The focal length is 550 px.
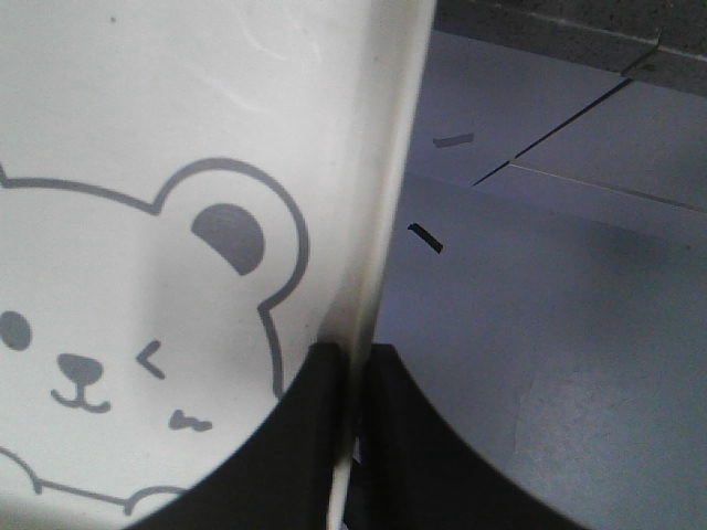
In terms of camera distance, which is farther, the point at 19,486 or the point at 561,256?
the point at 561,256

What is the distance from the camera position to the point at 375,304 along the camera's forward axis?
118 mm

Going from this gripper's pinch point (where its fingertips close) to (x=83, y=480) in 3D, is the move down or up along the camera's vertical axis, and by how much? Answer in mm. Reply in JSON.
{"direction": "down", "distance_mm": 35}

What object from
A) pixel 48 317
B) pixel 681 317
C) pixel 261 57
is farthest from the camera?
pixel 681 317

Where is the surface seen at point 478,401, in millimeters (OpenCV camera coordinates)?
(246, 309, 1084)

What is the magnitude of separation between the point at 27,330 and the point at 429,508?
0.122 meters

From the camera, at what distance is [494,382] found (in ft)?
3.553

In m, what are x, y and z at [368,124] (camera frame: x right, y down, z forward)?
(0.003, -0.026, 0.119)

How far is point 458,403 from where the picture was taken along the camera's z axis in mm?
1087

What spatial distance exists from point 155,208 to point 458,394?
1.038 m

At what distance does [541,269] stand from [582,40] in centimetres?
85.3

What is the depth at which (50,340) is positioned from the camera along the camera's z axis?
14.1 cm

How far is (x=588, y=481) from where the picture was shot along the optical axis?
3.511 ft

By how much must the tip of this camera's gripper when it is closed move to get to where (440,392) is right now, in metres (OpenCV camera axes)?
(0.171, 0.263, 0.969)

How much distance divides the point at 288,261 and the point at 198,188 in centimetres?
2.7

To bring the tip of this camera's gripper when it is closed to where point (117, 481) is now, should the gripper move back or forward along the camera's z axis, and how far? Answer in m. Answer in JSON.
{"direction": "forward", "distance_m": 0.029}

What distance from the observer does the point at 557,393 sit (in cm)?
107.5

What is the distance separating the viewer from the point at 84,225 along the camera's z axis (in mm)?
132

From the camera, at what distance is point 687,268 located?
41.47 inches

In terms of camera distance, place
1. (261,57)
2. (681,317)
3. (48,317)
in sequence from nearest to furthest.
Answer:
(261,57), (48,317), (681,317)

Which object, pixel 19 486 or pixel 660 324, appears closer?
pixel 19 486

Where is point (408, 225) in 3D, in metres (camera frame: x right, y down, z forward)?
(0.109, -0.039, 1.097)

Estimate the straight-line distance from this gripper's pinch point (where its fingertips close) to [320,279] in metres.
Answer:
0.025

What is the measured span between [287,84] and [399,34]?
26 millimetres

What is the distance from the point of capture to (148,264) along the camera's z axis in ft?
0.434

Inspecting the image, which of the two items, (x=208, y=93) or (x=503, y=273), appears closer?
(x=208, y=93)

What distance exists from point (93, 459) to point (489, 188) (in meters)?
0.833
